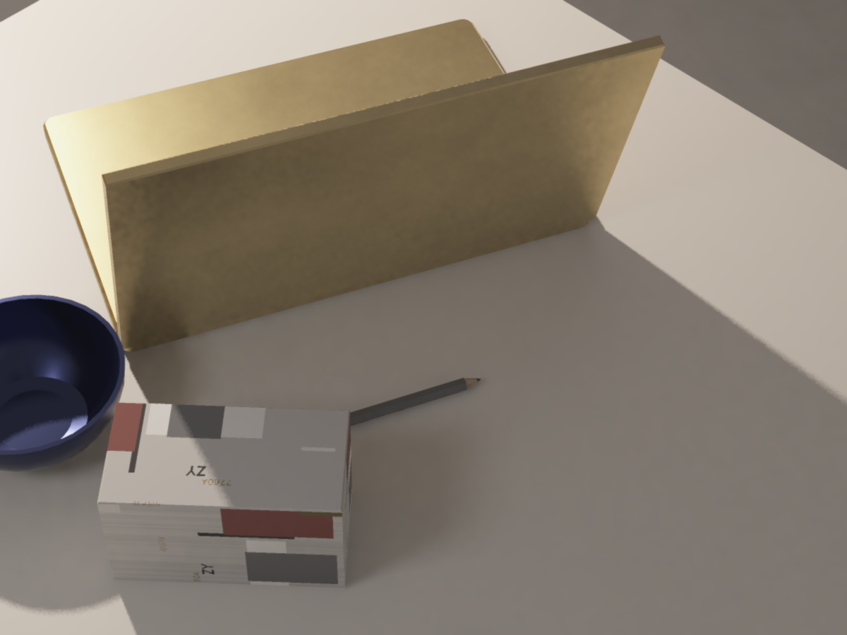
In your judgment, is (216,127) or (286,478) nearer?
(286,478)

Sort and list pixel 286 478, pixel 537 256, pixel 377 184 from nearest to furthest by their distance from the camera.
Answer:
1. pixel 286 478
2. pixel 377 184
3. pixel 537 256

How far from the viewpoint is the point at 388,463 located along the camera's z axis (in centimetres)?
101.1

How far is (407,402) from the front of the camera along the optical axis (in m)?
1.032

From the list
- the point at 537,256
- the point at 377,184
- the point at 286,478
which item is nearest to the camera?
the point at 286,478

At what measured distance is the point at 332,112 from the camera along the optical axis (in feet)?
3.907

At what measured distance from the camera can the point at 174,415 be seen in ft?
3.078

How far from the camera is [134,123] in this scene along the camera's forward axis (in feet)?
3.874

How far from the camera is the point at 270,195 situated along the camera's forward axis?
94.9 cm

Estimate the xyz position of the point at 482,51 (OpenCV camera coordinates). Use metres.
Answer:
(0.042, -0.191, 1.236)

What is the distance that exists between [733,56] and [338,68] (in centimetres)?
132.5

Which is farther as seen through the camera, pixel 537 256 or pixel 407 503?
pixel 537 256

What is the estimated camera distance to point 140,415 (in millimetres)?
938

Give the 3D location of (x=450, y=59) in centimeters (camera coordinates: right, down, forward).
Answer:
(1.9, -18.4, 122.9)

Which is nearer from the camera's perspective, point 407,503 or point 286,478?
point 286,478

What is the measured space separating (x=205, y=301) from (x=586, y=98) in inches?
10.15

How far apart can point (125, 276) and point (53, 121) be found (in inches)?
9.88

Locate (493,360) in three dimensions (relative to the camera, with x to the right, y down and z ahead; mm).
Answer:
(43, 26, 1064)

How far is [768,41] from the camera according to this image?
2.457 meters

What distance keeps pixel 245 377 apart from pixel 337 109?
23.4 cm

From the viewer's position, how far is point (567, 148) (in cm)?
102.8

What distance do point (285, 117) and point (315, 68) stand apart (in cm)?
5.5

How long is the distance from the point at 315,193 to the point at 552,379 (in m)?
0.196
